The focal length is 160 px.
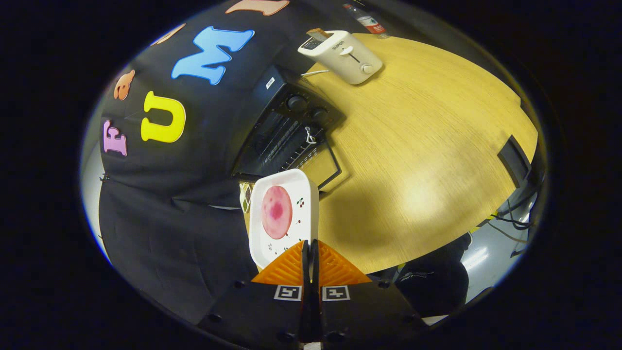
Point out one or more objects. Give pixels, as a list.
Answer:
- tabletop (418, 160)
- white plate (301, 194)

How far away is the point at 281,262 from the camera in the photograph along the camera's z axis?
0.098 m

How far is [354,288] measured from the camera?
5.9 centimetres

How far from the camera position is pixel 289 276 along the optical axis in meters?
0.080

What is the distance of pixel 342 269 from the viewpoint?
3.44 inches

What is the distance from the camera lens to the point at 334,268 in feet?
0.292
